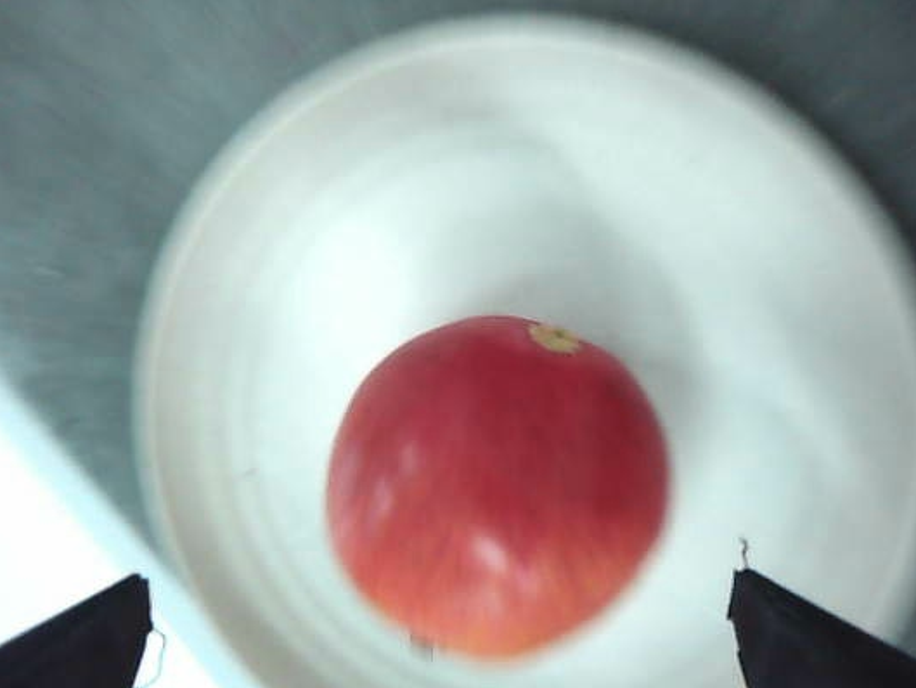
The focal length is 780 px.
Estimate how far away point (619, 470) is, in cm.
15.2
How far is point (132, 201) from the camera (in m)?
0.226
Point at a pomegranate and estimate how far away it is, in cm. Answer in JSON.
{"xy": [497, 486], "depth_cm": 14.4}
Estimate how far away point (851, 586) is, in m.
0.187
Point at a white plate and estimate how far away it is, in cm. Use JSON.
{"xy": [582, 177], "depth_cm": 18.5}
